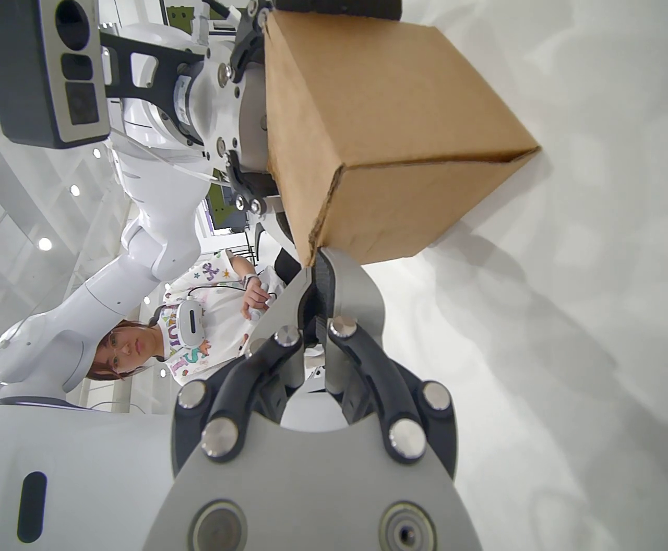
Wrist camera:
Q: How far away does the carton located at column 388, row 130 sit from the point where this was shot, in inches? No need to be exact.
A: 3
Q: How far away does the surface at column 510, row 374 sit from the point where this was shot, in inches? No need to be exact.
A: 5
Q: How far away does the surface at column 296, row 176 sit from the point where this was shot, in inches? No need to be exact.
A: 4
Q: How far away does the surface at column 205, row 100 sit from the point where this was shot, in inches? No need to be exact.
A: 6
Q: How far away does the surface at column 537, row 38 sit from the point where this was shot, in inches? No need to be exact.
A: 3
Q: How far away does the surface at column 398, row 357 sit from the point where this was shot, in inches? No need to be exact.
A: 9
